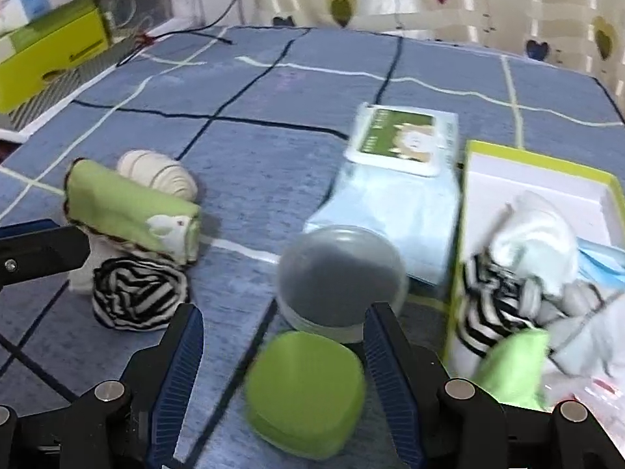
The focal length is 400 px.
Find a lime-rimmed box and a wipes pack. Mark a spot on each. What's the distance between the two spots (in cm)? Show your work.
Lime-rimmed box: pixel (590, 200), depth ≈ 29.1 cm
Wipes pack: pixel (395, 188), depth ≈ 23.9 cm
Difference in the image plane ≈ 21.9 cm
Depth difference = 29.1 - 23.9 = 5.2 cm
Straight-line distance = √(difference in the image plane² + depth difference²) = √(21.9² + 5.2²) = 22.5 cm
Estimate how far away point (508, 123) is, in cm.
38.8
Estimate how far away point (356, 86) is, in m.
0.472
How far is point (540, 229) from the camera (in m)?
0.202
